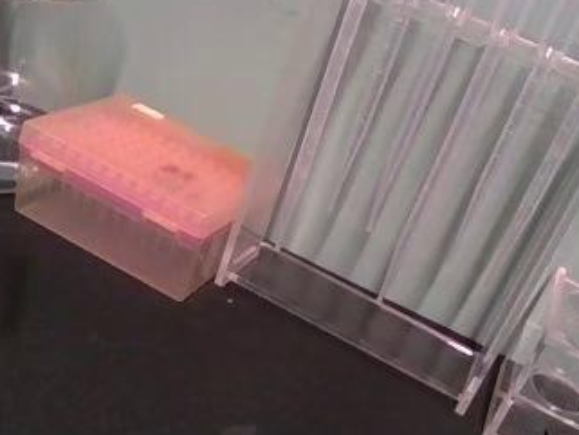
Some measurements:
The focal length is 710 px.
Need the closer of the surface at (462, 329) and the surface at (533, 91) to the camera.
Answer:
The surface at (533, 91)
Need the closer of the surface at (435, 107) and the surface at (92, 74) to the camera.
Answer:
The surface at (435, 107)
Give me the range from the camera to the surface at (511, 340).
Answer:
Approx. 394 millimetres
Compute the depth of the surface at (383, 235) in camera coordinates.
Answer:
Approx. 424 millimetres
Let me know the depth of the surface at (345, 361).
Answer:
Approx. 373 millimetres
